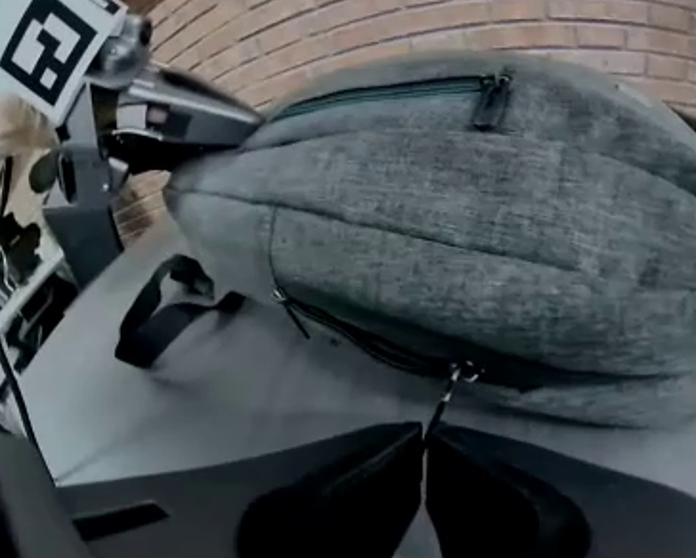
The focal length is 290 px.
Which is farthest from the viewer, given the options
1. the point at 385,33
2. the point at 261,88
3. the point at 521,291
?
the point at 261,88

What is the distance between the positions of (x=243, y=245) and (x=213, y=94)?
0.14m

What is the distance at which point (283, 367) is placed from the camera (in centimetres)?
19.0

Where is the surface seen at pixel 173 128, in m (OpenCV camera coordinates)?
(-0.122, -0.099, 0.179)

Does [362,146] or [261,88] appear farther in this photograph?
[261,88]

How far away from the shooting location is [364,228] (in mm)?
115

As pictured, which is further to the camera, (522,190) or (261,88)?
(261,88)

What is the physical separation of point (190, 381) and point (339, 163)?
0.20m

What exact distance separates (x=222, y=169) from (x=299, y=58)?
629mm

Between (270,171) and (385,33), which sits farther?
(385,33)

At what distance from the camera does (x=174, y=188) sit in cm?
21.4

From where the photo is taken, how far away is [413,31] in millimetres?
498

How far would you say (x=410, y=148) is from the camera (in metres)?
0.10

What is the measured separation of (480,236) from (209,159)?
197 millimetres

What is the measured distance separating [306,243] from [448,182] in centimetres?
6.4

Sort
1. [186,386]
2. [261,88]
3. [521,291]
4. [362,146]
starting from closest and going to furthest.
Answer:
1. [521,291]
2. [362,146]
3. [186,386]
4. [261,88]

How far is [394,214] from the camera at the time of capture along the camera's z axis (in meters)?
0.11

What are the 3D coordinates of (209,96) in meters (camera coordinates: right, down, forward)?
(-0.107, -0.131, 0.193)

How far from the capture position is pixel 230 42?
62.7 cm

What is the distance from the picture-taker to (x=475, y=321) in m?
0.08

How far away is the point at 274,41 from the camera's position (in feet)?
1.97

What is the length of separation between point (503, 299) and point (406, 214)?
47 mm

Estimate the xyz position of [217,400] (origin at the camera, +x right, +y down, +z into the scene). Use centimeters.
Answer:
(-9.3, 8.1, 19.2)
